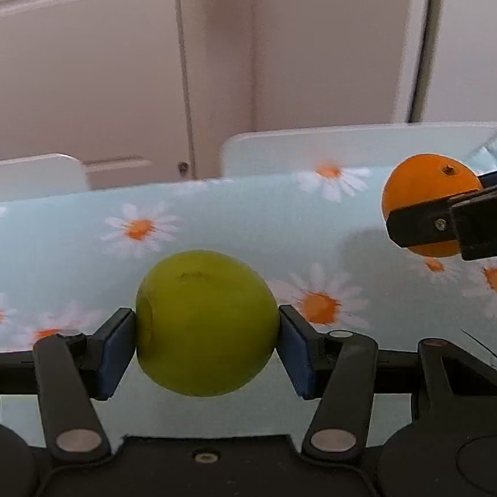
Between the claim that the big orange at 429,177 is further left than the green apple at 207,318 and the claim that the green apple is further left than the big orange at 429,177, which is mistaken, the first claim or the second claim?
Options: the second claim | the first claim
Answer: the first claim
In a selfie-style mirrored version of this photo, is the big orange at 429,177 on the right side?
Options: no | yes
Answer: no
In pixel coordinates with the origin at the top-left and y increasing downward, which has the larger y value: the green apple or the big orange at 429,177?
Options: the big orange | the green apple
Answer: the green apple
If you ran a tape measure from the lens to each object, which of the big orange at 429,177 or the green apple would give the smaller reading?
Options: the big orange | the green apple
Answer: the green apple
Is `depth(the big orange at 429,177) - depth(the green apple)` positive or negative?
Options: positive | negative
Answer: positive
